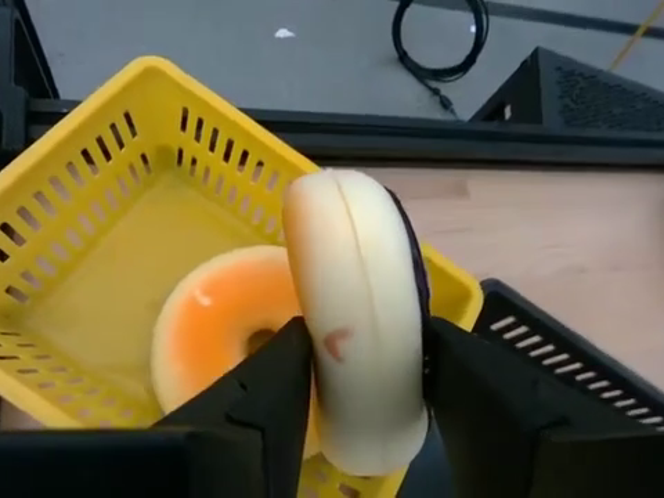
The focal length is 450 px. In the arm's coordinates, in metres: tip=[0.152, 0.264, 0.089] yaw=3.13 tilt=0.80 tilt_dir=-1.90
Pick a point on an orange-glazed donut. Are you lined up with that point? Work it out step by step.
Orange-glazed donut: pixel (217, 339)
Going straight down, the gripper lands at: (366, 332)
Gap right in the image ≈ -0.030 m
Gap up in the image ≈ 0.011 m
Image right, in the arm's axes = (cos(yaw), sin(yaw)) = (cos(3.13), sin(3.13)) = (-1.000, 0.012)
Image up, in the arm's axes = (-sin(yaw), cos(yaw)) = (-0.012, -1.000)
Move = gap right × image right + gap up × image up = -0.030 × (-1.000, 0.012) + 0.011 × (-0.012, -1.000) = (0.030, -0.011) m
New position = tip + move = (0.152, 0.264) + (0.030, -0.011) = (0.182, 0.253) m
Distance to move = √(0.030² + (-0.011)²) = 0.032 m
Lined up (within 0.02 m)? 0.032 ≥ 0.02, so no
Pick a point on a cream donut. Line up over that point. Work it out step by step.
Cream donut: pixel (354, 325)
Going straight down, the gripper lands at: (366, 332)
Gap right in the image ≈ -0.009 m
Gap up in the image ≈ -0.003 m
Image right, in the arm's axes = (cos(yaw), sin(yaw)) = (cos(3.13), sin(3.13)) = (-1.000, 0.012)
Image up, in the arm's axes = (-sin(yaw), cos(yaw)) = (-0.012, -1.000)
Move = gap right × image right + gap up × image up = -0.009 × (-1.000, 0.012) + (-0.003) × (-0.012, -1.000) = (0.009, 0.003) m
New position = tip + move = (0.152, 0.264) + (0.009, 0.003) = (0.161, 0.267) m
Distance to move = √(0.009² + 0.003²) = 0.009 m
Lined up before the move (within 0.02 m)? 0.009 < 0.02, so yes
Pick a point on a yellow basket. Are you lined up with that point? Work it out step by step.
Yellow basket: pixel (43, 277)
Going straight down, the gripper lands at: (366, 332)
Gap right in the image ≈ -0.097 m
Gap up in the image ≈ 0.034 m
Image right, in the arm's axes = (cos(yaw), sin(yaw)) = (cos(3.13), sin(3.13)) = (-1.000, 0.012)
Image up, in the arm's axes = (-sin(yaw), cos(yaw)) = (-0.012, -1.000)
Move = gap right × image right + gap up × image up = -0.097 × (-1.000, 0.012) + 0.034 × (-0.012, -1.000) = (0.097, -0.035) m
New position = tip + move = (0.152, 0.264) + (0.097, -0.035) = (0.249, 0.229) m
Distance to move = √(0.097² + (-0.035)²) = 0.103 m
Lined up (within 0.02 m)? 0.103 ≥ 0.02, so no
